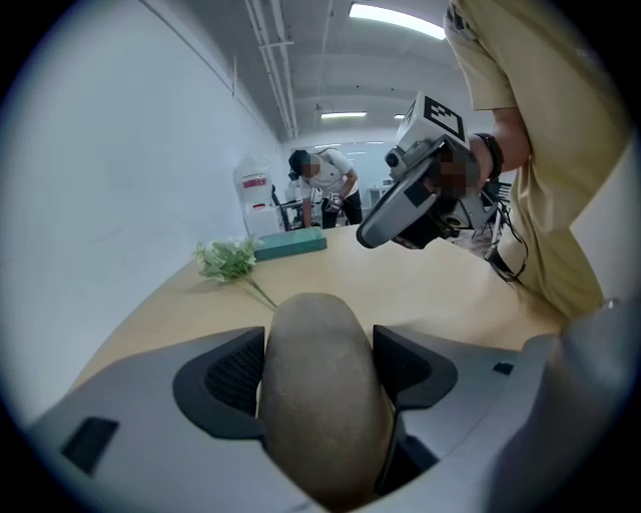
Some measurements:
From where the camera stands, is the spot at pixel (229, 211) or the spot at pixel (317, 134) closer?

spot at pixel (229, 211)

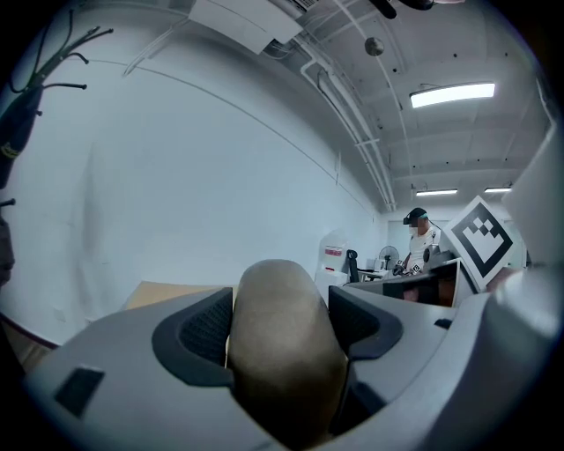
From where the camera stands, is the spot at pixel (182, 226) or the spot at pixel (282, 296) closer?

spot at pixel (282, 296)

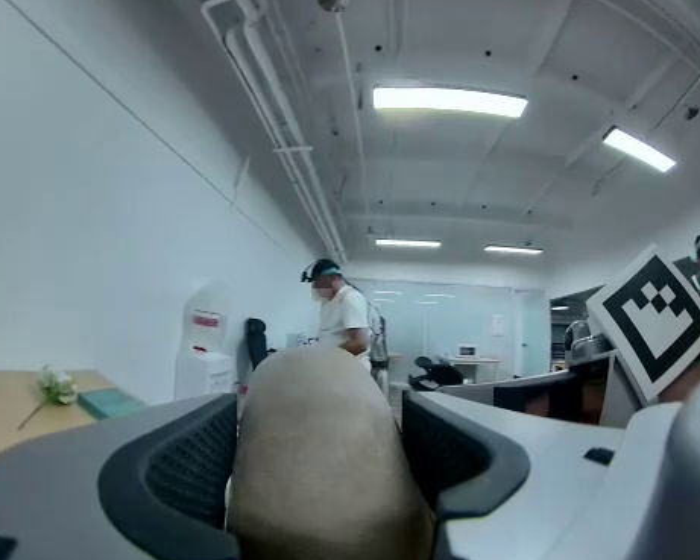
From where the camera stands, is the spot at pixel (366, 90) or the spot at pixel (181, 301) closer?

spot at pixel (181, 301)

